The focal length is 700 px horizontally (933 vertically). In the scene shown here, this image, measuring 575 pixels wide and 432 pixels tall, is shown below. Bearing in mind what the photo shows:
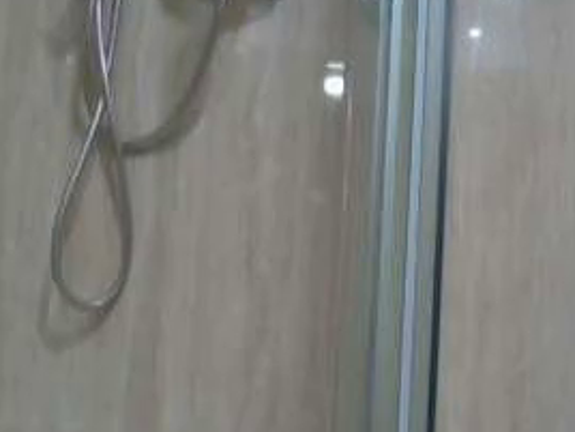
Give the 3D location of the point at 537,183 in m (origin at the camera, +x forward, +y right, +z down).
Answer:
(1.111, 0.390, -0.036)

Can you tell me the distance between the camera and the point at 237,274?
41.79 inches

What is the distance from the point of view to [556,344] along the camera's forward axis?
1.07 metres

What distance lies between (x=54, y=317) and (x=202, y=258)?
0.23m

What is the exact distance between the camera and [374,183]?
749 millimetres

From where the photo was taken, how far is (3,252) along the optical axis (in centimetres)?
105.3

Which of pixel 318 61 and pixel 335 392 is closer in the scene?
pixel 335 392

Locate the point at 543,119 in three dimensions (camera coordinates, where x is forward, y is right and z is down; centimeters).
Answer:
(112.9, 40.3, -11.2)

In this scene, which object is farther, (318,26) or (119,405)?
(318,26)

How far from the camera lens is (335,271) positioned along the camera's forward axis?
1073 mm

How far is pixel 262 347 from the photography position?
1042mm

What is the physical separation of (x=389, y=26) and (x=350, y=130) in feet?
1.04

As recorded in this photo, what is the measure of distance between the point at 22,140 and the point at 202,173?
28.4 cm

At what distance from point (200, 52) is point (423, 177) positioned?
1.761 feet

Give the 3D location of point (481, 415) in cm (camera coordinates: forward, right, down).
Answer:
(104.1, 29.2, 22.5)

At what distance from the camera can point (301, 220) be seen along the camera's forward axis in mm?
1083

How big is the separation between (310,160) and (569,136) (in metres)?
0.41

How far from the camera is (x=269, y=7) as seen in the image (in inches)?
44.97

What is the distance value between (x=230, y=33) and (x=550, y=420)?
0.67 m

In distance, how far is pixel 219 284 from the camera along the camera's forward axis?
3.468ft
